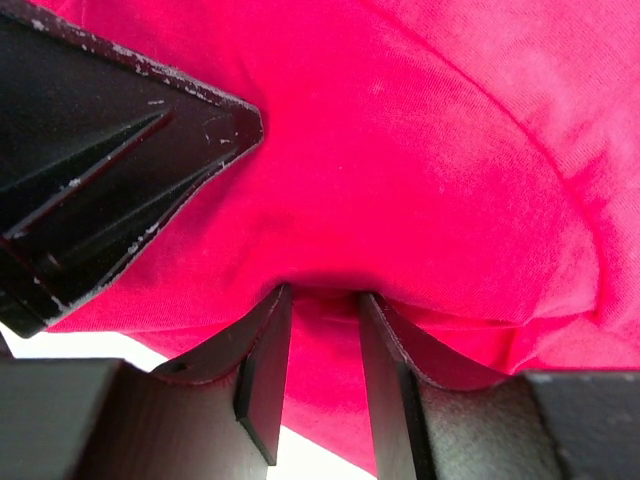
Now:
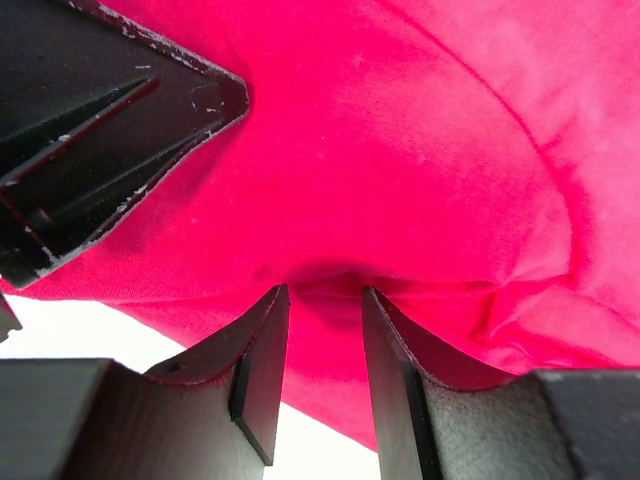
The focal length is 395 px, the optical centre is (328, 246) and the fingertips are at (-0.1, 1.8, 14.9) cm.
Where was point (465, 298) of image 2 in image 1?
[483, 331]
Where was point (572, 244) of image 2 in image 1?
[599, 282]
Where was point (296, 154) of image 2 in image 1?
[311, 184]
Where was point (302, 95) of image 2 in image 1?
[318, 123]
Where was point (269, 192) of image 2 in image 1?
[282, 223]
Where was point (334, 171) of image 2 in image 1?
[350, 202]
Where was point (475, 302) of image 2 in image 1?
[493, 337]
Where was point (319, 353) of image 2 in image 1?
[330, 384]
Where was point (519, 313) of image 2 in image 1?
[540, 349]
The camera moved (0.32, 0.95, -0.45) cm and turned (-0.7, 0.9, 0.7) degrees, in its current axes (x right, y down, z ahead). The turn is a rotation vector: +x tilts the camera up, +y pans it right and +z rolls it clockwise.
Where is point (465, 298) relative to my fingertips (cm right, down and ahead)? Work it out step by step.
In image 1: (483, 331)
Lens distortion: small
Without the rotation = (483, 331) rotated by (0.7, -0.9, -0.7) degrees = (476, 324)
Parallax in y = 324 - 298 = 26 px
Pixels from centre = 324 - 246 = 78 px
Depth = (focal length * move down - pixels from centre * move ahead) / parallax = (395 * 0.95 - 78 * (-0.45)) / 26 = (375.25 - (-35.1)) / 26 = 410.35 / 26 = 15.8 cm
Right of the camera = (x - centre x) * depth / focal length = (465 - 328) * 15.8 / 395 = 5.5 cm
Down from the camera = (y - centre y) * depth / focal length = (298 - 246) * 15.8 / 395 = 2.1 cm
From the fingertips = (right, down, depth) - fingertips = (5.5, 2.1, 15.8) - (-0.1, 1.8, 14.9) = (5.6, 0.3, 0.9) cm
Would closing now pinch that exact spot? no
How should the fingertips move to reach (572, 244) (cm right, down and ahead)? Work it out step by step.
In image 1: (599, 282)
Lens distortion: small
Without the rotation = (599, 282) rotated by (0.7, -0.9, -0.7) degrees = (590, 274)
Parallax in y = 274 - 244 = 30 px
Pixels from centre = 274 - 246 = 28 px
Depth = (focal length * move down - pixels from centre * move ahead) / parallax = (395 * 0.95 - 28 * (-0.45)) / 30 = (375.25 - (-12.6)) / 30 = 387.85 / 30 = 12.9 cm
Right of the camera = (x - centre x) * depth / focal length = (572 - 328) * 12.9 / 395 = 8.0 cm
Down from the camera = (y - centre y) * depth / focal length = (244 - 246) * 12.9 / 395 = -0.1 cm
From the fingertips = (right, down, depth) - fingertips = (8.0, -0.1, 12.9) - (-0.1, 1.8, 14.9) = (8.1, -1.9, -2.0) cm
Would closing now pinch that exact spot? no
